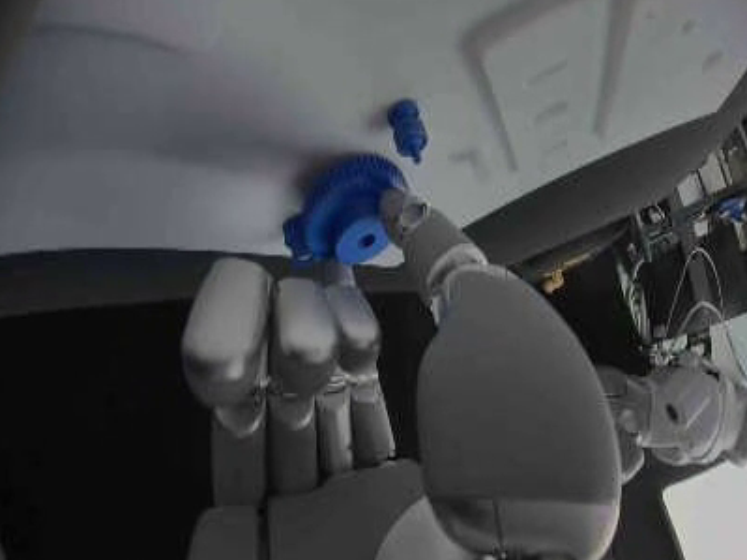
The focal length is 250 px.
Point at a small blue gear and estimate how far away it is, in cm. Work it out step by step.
Position in the image: (337, 220)
Opposite edges: (313, 188), (386, 244)
Size in pixels = √((386 - 313)² + (244 - 188)²) = 92 px
Real size ≈ 4.5 cm
Distance from the camera = focal length × real size / size in pixels = 250 × 4.5 / 92 = 12.2 cm
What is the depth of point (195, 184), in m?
0.084
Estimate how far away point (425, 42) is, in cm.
6.4
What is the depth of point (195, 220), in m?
0.102
